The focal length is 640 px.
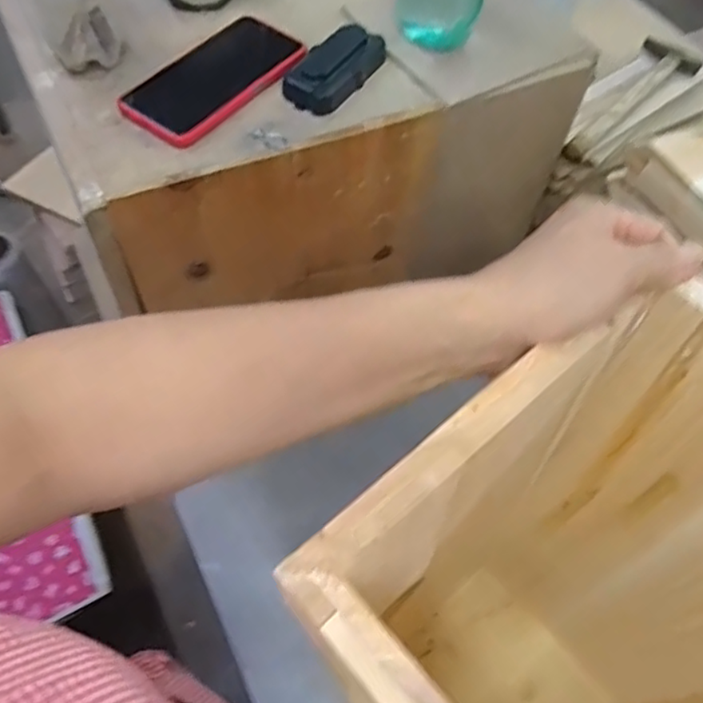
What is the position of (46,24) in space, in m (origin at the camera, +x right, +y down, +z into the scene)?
(-0.261, -0.280, 0.546)

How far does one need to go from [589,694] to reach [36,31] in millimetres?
775

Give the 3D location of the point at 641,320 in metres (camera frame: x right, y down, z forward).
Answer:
(0.159, -0.017, 0.351)

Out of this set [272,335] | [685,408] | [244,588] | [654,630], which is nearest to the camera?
[272,335]

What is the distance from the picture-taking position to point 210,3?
62.1 centimetres

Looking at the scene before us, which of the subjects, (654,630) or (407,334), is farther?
(654,630)

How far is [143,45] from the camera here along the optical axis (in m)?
0.559

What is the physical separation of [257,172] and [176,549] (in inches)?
39.84

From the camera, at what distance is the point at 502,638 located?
622 mm

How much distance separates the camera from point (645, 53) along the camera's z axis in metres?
0.795

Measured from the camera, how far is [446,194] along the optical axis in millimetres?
631

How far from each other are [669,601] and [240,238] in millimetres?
435

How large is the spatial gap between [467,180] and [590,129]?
0.599ft

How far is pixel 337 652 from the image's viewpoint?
23.3 cm

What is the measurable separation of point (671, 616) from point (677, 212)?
29.2 centimetres

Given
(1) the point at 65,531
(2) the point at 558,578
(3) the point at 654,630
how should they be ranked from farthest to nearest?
(1) the point at 65,531, (2) the point at 558,578, (3) the point at 654,630

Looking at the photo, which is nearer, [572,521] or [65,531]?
[572,521]

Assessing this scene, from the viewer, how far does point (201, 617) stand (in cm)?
129.8

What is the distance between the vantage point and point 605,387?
39.6 centimetres

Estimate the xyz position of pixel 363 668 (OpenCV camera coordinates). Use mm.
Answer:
(4, 114, 229)

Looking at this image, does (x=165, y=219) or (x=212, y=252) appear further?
(x=212, y=252)

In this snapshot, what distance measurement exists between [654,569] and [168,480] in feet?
1.156

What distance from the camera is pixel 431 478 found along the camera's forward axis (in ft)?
0.874
